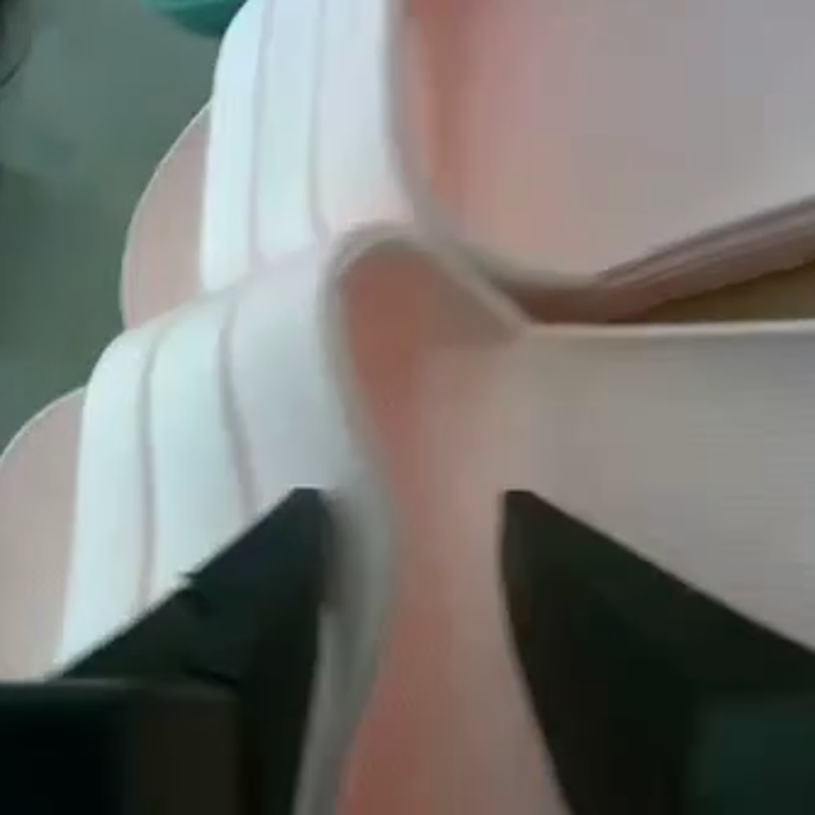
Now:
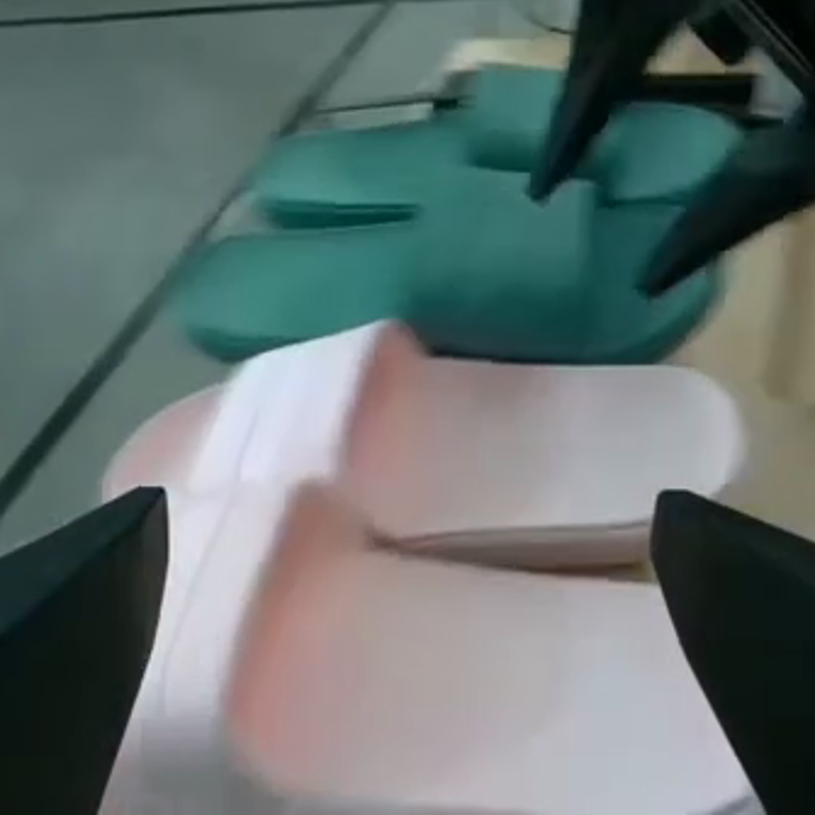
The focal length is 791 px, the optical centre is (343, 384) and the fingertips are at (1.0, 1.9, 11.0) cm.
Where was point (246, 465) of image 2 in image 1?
[266, 226]
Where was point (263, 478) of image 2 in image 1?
[302, 250]
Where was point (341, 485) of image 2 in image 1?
[420, 222]
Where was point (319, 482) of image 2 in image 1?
[389, 228]
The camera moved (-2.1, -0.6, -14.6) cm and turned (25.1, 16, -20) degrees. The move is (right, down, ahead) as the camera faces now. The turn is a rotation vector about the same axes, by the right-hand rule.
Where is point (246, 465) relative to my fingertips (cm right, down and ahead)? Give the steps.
In image 1: (266, 226)
Lens distortion: small
With the camera's turn undone = (266, 226) rotated by (-25.1, -16, 20) degrees = (33, 515)
Parallax in x = 33 - 246 = -213 px
Pixels from centre = 33 - 343 = -310 px
Depth = (focal length * move right - pixels from centre * move ahead) / parallax = (791 * (-2.1) - (-310) * (-14.6)) / (-213) = (-1661.1 - 4526) / (-213) = -6187.1 / (-213) = 29.0 cm
Right of the camera = (x - centre x) * depth / focal length = (246 - 343) * 29.0 / 791 = -3.6 cm
Down from the camera = (y - centre y) * depth / focal length = (465 - 384) * 29.0 / 791 = 3.0 cm
Offset = (right, down, depth) - fingertips = (-3.6, 3.0, 29.0) - (1.0, 1.9, 11.0) = (-4.6, 1.1, 18.0) cm
Would closing now pinch that exact spot? no
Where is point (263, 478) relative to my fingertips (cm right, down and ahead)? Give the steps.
In image 1: (302, 250)
Lens distortion: small
With the camera's turn undone = (302, 250) rotated by (-25.1, -16, 20) degrees = (59, 552)
Parallax in x = 59 - 263 = -204 px
Pixels from centre = 59 - 343 = -284 px
Depth = (focal length * move right - pixels from centre * move ahead) / parallax = (791 * (-2.1) - (-284) * (-14.6)) / (-204) = (-1661.1 - 4146.4) / (-204) = -5807.5 / (-204) = 28.5 cm
Right of the camera = (x - centre x) * depth / focal length = (263 - 343) * 28.5 / 791 = -2.9 cm
Down from the camera = (y - centre y) * depth / focal length = (478 - 384) * 28.5 / 791 = 3.4 cm
Offset = (right, down, depth) - fingertips = (-2.9, 3.4, 28.5) - (1.0, 1.9, 11.0) = (-3.9, 1.5, 17.5) cm
Would closing now pinch that exact spot? no
